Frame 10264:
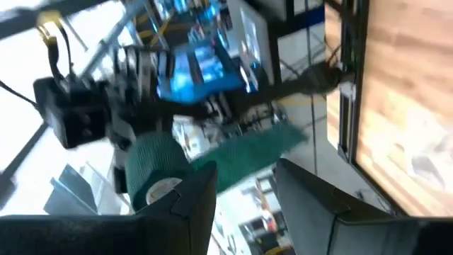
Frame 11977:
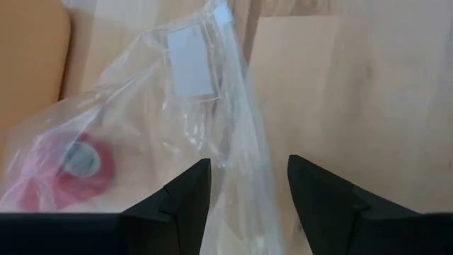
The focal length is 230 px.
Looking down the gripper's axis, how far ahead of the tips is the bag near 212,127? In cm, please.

4.3 centimeters

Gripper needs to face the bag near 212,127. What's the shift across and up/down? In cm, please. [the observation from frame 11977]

Left 2.1 centimeters / up 0.6 centimeters

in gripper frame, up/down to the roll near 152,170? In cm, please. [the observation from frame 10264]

Down 3.0 centimeters

